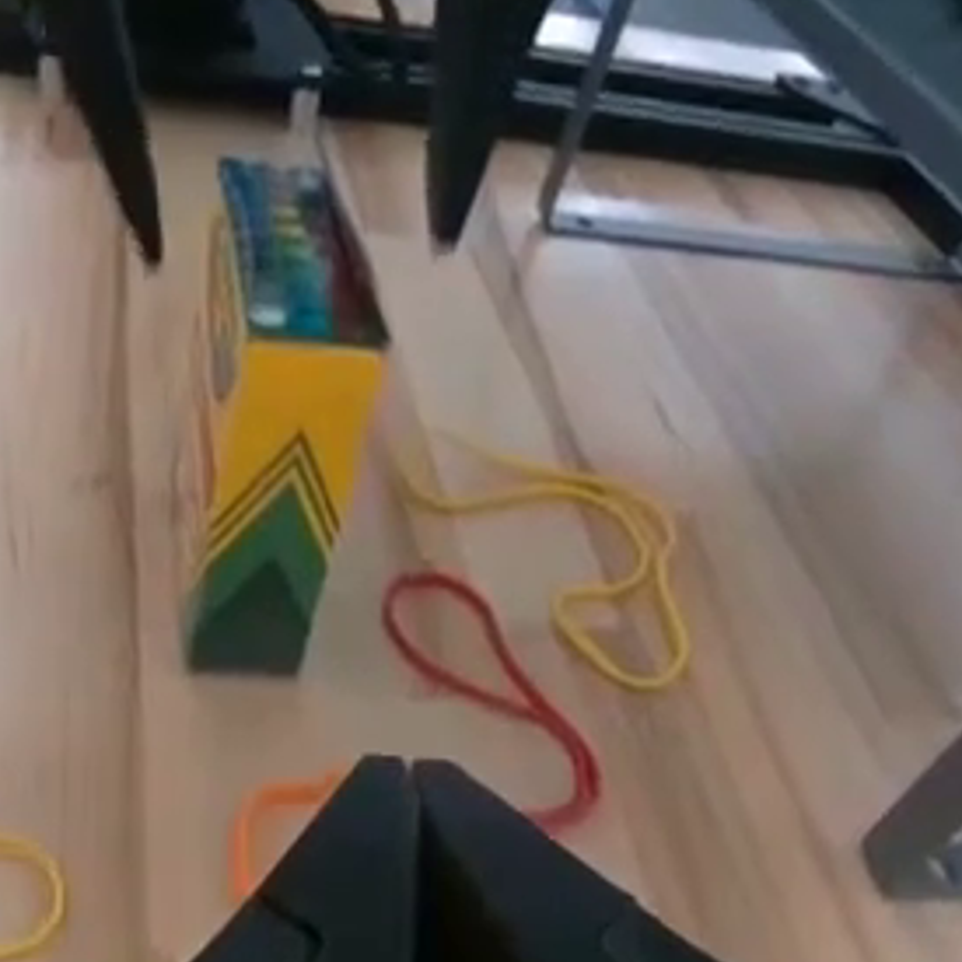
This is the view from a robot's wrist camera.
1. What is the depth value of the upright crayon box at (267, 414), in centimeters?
~22 cm
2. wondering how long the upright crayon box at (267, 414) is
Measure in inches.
~5 in
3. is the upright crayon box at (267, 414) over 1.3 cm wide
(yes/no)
Yes
